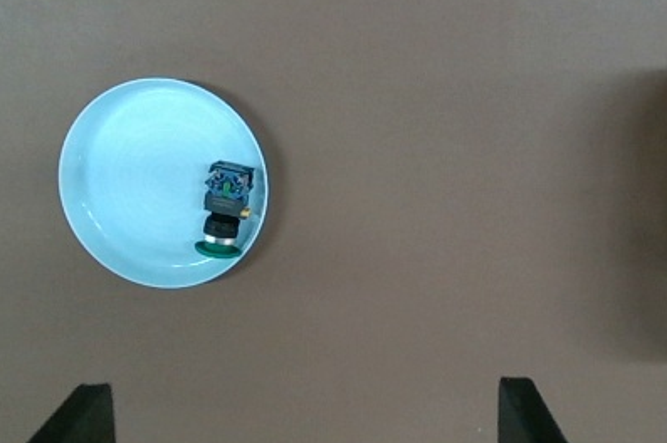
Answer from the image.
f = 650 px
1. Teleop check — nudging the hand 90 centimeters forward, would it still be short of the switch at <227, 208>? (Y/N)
N.
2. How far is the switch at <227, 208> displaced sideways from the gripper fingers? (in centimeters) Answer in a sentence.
Lining my fingers up with the switch at <227, 208> takes a sideways move of 9.3 centimeters left.
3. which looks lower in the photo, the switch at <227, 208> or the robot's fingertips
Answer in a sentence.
The robot's fingertips are lower in the photo.
